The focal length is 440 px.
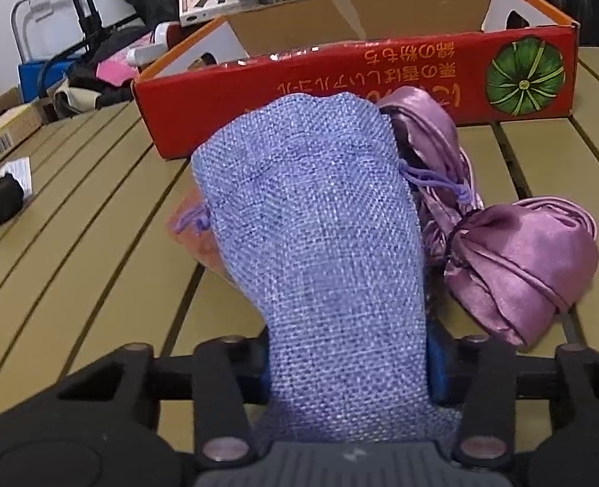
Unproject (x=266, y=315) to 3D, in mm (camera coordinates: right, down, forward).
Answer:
(-10, 20, 124)

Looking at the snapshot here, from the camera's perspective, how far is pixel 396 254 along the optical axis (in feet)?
0.411

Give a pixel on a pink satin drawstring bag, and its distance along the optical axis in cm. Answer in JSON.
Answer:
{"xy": [519, 265], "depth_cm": 14.6}

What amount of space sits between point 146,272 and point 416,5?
0.399 m

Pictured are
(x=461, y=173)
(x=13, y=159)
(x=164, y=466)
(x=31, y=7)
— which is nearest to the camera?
(x=164, y=466)

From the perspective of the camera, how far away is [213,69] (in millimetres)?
291

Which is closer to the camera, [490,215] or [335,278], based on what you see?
[335,278]

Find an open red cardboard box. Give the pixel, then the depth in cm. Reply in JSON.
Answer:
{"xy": [340, 68], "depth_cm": 27.3}

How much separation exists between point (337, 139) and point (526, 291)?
0.285 ft

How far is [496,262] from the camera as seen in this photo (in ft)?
0.500

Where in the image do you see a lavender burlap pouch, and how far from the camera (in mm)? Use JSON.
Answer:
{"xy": [324, 230], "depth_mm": 128}

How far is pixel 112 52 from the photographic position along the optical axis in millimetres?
705

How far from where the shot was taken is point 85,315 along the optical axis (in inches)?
9.05

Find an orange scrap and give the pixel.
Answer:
[191,230]

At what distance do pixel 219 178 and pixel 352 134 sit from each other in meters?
0.047

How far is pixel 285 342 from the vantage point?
0.385ft

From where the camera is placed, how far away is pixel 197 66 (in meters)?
0.401

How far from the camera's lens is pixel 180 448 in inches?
6.16

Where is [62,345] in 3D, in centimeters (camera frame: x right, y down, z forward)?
(-13.2, 5.8, 21.5)

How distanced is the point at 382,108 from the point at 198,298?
128 millimetres

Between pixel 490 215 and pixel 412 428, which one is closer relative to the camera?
pixel 412 428
